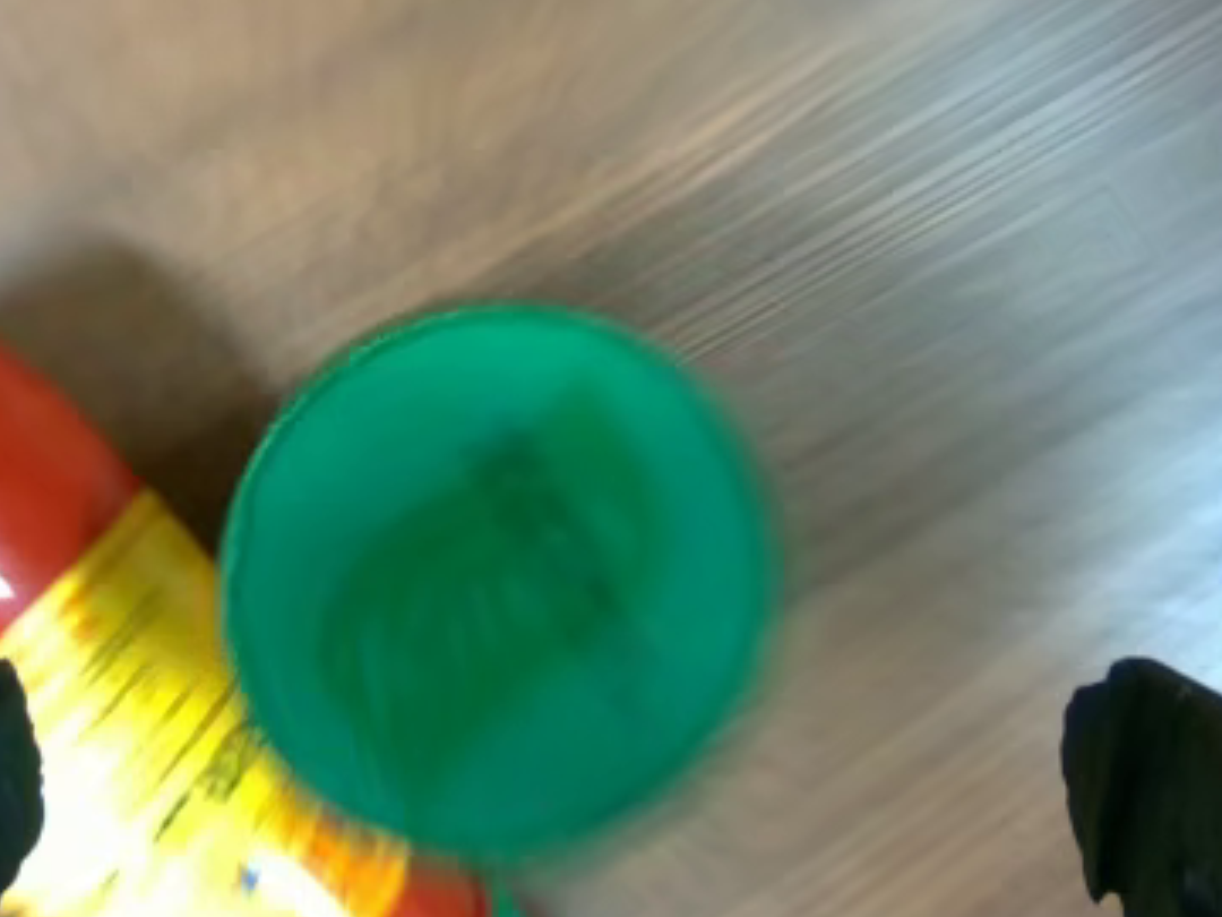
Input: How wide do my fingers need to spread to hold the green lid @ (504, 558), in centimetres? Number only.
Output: 6.7
